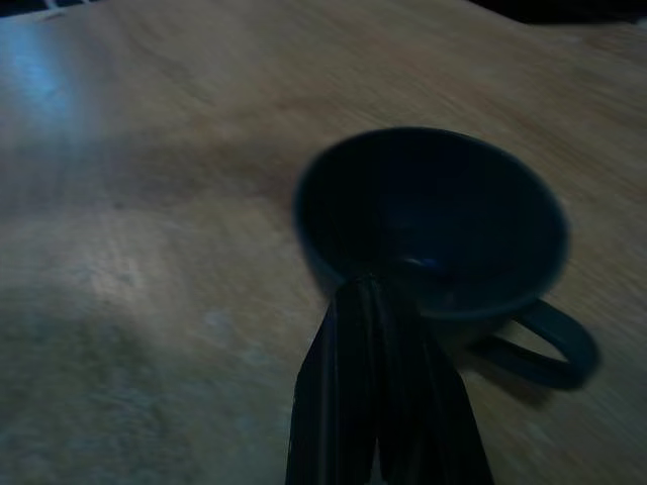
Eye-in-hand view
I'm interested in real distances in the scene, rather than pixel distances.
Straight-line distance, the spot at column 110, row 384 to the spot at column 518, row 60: 36.7 cm.
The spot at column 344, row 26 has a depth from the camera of 39.5 cm.
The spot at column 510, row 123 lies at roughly 27.5 cm from the camera.
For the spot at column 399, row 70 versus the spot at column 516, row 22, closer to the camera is the spot at column 399, row 70.
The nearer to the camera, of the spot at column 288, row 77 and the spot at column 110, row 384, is the spot at column 110, row 384.
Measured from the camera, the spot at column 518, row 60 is 33.7 cm away.
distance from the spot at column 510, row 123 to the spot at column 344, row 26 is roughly 20.6 cm
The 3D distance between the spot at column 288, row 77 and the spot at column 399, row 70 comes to 9.0 cm.
